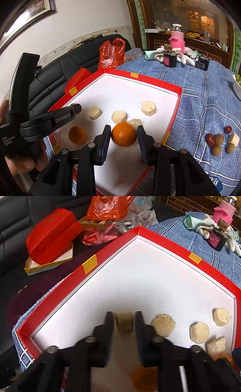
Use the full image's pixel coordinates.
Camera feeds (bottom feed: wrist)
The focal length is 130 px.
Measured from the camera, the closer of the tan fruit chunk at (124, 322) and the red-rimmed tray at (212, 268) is the tan fruit chunk.
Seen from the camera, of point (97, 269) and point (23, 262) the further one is point (23, 262).
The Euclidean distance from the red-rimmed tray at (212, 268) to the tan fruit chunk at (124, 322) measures 7.7 inches.
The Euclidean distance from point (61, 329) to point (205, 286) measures 9.1 inches.
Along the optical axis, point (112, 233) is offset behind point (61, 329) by 21.2 inches.
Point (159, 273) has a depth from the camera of 7.5 inches.
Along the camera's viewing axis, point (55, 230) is 19.8 inches out.
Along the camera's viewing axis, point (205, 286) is 7.5 inches out.
